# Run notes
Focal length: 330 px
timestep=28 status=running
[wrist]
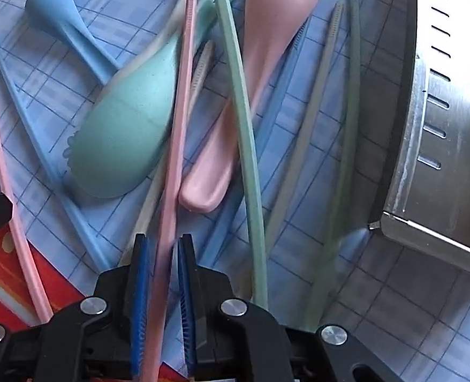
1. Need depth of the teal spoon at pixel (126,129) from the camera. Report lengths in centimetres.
Approximately 12.5 cm.
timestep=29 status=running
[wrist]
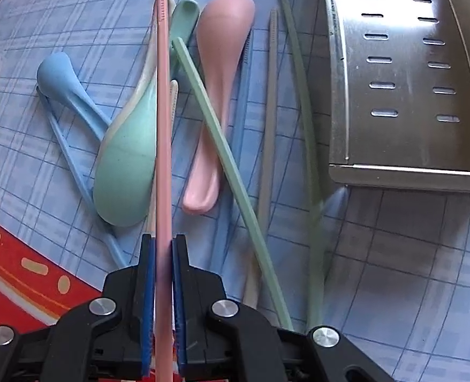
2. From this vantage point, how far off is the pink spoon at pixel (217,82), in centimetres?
17.5 cm from the camera.
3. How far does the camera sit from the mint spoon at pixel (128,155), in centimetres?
Roughly 16.4 cm from the viewpoint.
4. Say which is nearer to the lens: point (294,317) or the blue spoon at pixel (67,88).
It's point (294,317).
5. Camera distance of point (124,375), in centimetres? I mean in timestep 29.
About 6.6 cm from the camera.
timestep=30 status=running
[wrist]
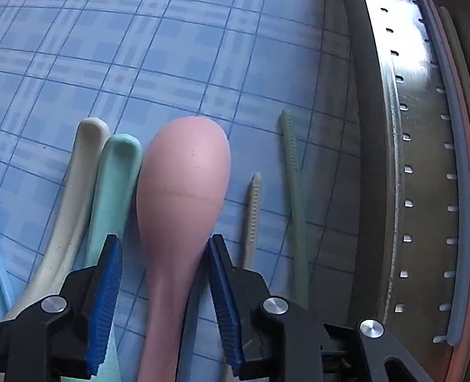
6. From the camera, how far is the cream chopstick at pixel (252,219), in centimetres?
It's 13.3 cm away.
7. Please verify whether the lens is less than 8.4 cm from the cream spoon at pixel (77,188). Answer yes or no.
No
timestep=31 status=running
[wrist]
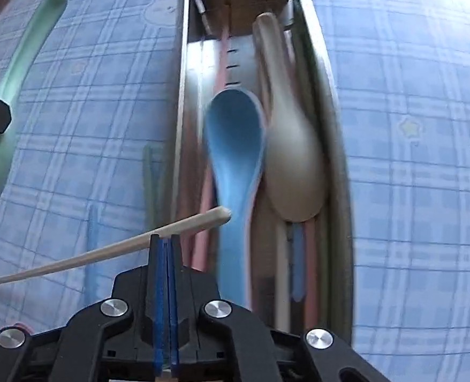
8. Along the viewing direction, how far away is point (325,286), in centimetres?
17.3 cm or so.
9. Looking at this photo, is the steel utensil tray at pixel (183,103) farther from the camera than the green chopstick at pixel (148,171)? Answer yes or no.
No
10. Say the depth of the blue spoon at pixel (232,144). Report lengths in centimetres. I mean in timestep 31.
I'd say 19.6 cm.
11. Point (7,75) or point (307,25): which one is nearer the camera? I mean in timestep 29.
Point (307,25) sits closer.
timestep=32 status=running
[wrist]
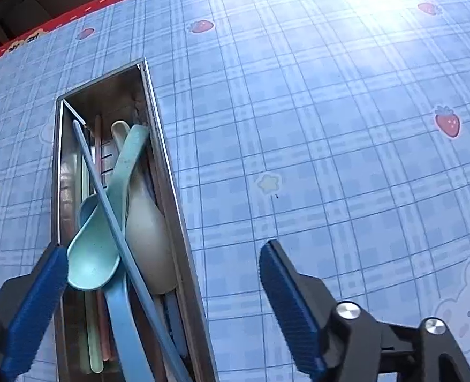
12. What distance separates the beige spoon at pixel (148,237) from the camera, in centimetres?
Depth: 20.8 cm.
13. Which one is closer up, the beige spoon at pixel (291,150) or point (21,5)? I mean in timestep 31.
The closer one is the beige spoon at pixel (291,150).
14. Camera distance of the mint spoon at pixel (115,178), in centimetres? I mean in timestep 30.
Around 12.7 cm.
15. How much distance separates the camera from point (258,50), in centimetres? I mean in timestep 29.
Around 18.3 cm.
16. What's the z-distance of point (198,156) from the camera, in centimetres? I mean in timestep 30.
About 11.5 cm.
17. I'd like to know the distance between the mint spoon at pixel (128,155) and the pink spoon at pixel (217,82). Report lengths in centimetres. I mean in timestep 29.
The distance is about 6.3 cm.
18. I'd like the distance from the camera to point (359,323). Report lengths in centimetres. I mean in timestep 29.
13.9 cm, roughly.
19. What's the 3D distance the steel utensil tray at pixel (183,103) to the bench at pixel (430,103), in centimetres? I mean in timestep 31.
roughly 17.4 cm
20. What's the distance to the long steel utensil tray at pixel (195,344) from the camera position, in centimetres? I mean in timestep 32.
That's 16.1 cm.
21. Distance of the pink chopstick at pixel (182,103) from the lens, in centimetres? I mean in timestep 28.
The camera is 13.4 cm from the pink chopstick at pixel (182,103).
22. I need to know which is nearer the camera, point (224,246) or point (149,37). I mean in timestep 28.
Going with point (224,246).
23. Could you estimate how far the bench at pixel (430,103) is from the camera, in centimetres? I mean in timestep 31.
About 20.0 cm from the camera.
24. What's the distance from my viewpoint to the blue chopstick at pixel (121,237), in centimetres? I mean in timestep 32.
Estimated at 20.7 cm.
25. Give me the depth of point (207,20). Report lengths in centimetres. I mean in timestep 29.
I'd say 17.9 cm.
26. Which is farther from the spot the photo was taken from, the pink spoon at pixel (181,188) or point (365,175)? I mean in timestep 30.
It would be point (365,175).
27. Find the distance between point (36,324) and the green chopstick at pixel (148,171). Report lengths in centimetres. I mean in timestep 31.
Roughly 14.3 cm.
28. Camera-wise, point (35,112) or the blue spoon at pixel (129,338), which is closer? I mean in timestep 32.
Going with the blue spoon at pixel (129,338).
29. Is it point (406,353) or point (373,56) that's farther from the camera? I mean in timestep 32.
Point (373,56) is the more distant one.
